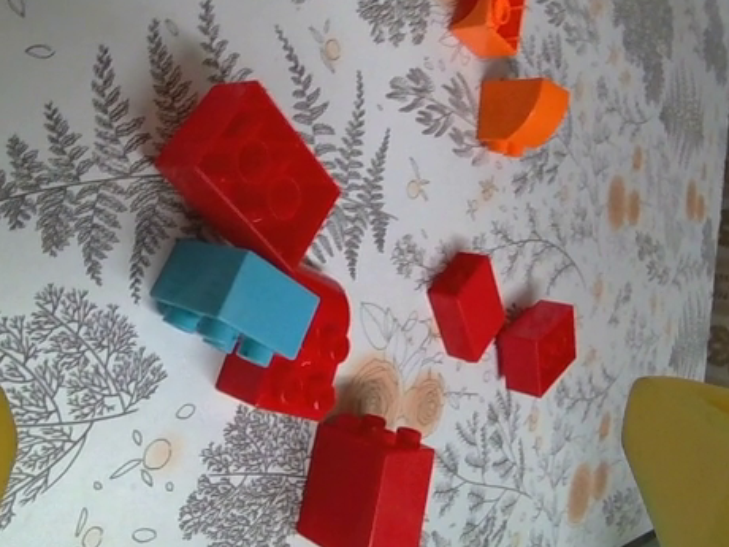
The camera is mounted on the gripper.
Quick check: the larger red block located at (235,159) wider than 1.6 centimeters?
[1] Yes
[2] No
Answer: 1
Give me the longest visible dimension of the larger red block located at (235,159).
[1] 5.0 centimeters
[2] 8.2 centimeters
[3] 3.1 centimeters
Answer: 1
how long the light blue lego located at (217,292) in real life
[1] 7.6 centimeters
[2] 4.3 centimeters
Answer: 2
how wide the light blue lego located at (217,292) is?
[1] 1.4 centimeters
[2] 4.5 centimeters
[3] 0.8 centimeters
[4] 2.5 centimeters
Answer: 4
